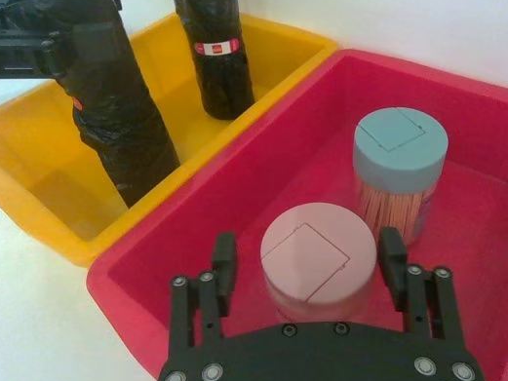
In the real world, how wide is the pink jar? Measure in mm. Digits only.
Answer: 48
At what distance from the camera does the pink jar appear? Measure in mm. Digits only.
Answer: 155
